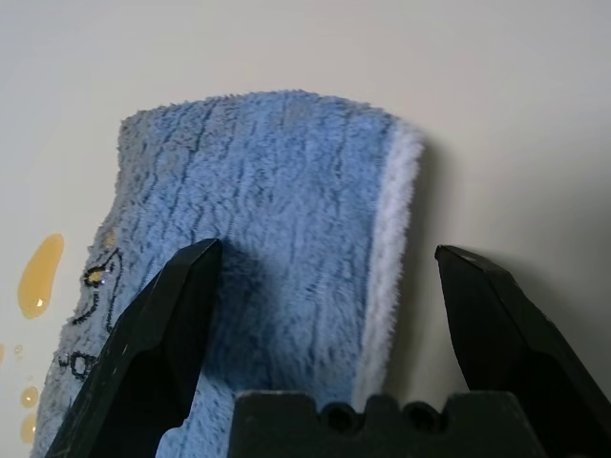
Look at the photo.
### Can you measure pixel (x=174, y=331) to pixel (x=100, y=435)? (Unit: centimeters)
2.5 cm.

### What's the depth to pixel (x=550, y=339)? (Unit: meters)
0.077 m.

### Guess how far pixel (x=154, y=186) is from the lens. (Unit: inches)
5.5 in.

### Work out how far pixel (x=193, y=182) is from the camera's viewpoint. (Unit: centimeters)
13.3 cm.

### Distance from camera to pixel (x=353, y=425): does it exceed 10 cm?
No.

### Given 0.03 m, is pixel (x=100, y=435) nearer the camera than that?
No.

